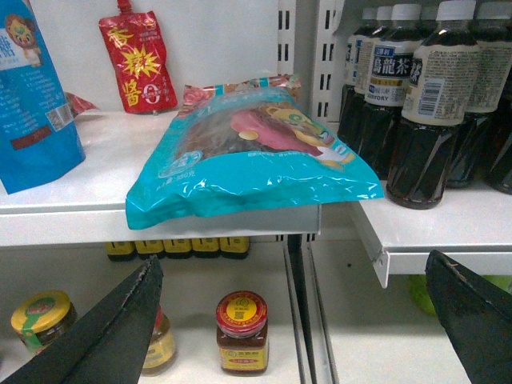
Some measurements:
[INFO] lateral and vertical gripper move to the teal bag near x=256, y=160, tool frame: 13 mm left, 38 mm down.
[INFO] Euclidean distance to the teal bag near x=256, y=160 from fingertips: 178 mm.
